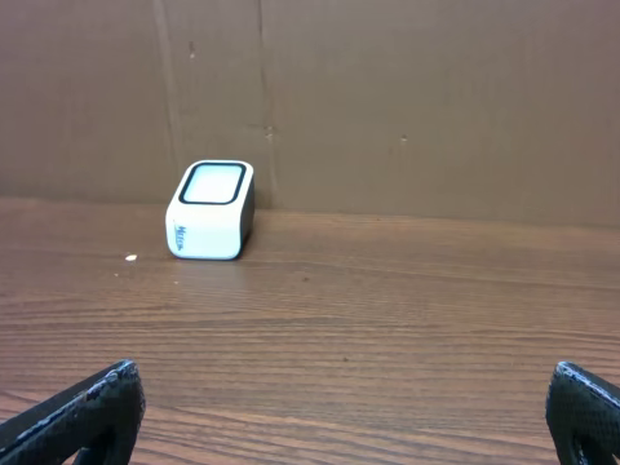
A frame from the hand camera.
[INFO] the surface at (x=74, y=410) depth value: 8 cm
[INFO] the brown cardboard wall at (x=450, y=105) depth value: 56 cm
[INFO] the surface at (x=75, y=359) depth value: 37 cm
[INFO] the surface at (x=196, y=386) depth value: 34 cm
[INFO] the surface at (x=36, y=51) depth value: 63 cm
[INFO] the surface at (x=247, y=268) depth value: 50 cm
